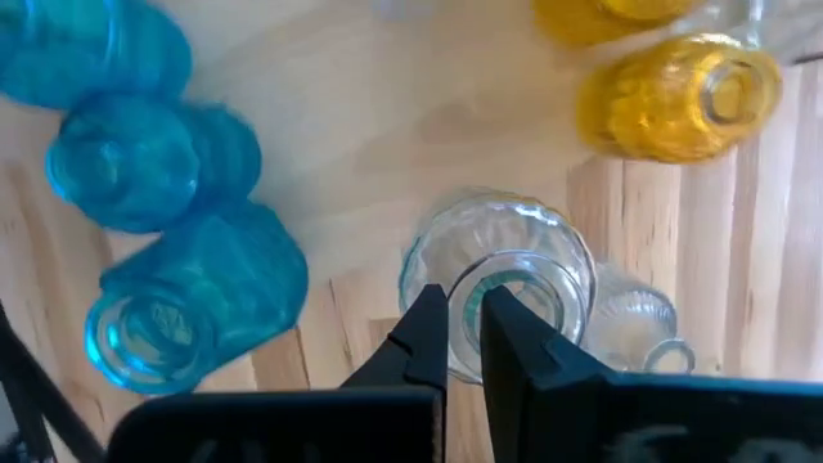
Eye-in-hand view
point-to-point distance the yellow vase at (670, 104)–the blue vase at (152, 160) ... 0.225 m.
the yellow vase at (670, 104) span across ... 0.055 m.
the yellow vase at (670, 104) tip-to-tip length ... 0.104 m.
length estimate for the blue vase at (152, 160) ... 0.100 m.
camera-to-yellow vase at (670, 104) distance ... 0.180 m.
